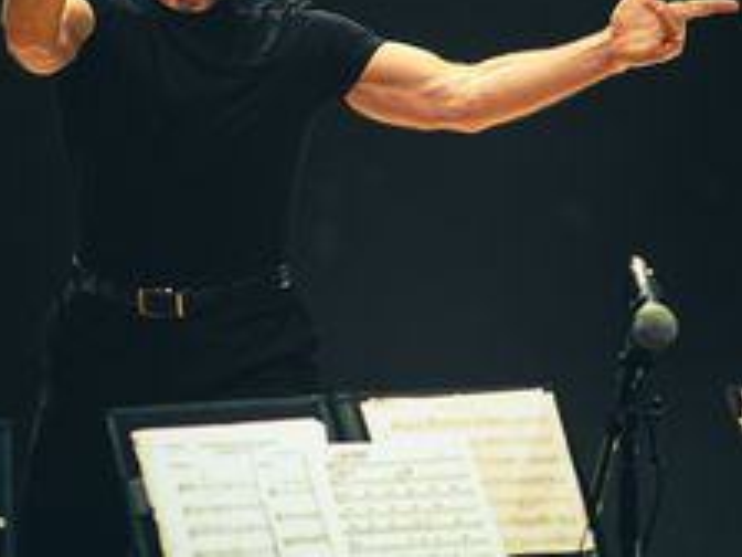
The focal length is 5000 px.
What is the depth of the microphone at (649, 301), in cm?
656.6
